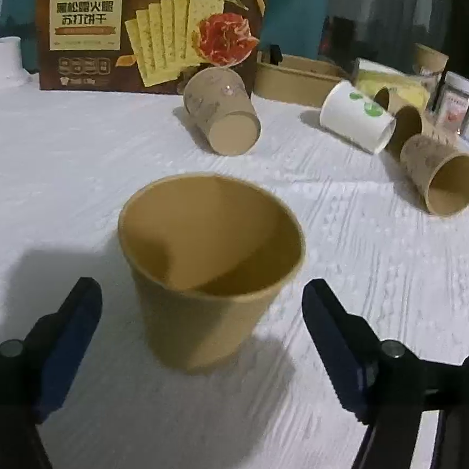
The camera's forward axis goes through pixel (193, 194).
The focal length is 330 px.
Relative to the camera, where is the plain brown paper cup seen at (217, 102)? Axes are x right, y down, z forward; units are millimeters. (17, -92, 321)
